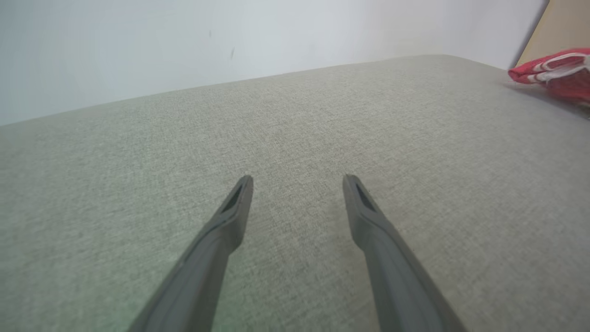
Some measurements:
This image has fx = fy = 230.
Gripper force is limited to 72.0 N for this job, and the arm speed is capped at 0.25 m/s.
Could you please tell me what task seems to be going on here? Possibly approaching an item to pick up
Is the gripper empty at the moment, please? Yes, there is nothing held between the two fingers.
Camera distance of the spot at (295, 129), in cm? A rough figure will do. That's 17 cm.
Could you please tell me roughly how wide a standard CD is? A standard CD is about 12 centimetres across.
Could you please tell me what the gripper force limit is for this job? 72.0 N
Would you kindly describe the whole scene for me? Two dark gripper fingers reach in from the bottom of the photo over a mostly bare, greyish-green textured surface. A pale wall runs along the back, with a tan panel at the upper right. A red and white item, which may be cloth or packaging, is partly in view at the right edge.
